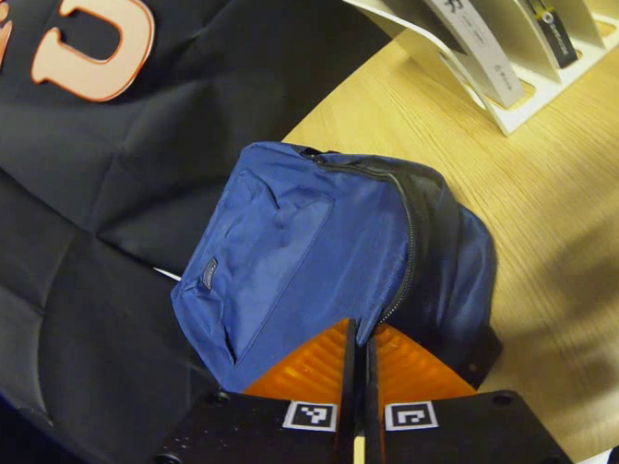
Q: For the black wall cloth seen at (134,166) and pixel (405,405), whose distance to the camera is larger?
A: the black wall cloth seen at (134,166)
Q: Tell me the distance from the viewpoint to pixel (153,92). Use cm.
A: around 48.5 centimetres
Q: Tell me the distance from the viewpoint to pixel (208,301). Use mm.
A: around 331 millimetres
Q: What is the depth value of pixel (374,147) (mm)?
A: around 383 millimetres
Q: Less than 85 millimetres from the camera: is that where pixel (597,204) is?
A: nope
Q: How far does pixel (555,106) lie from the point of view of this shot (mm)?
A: around 172 millimetres
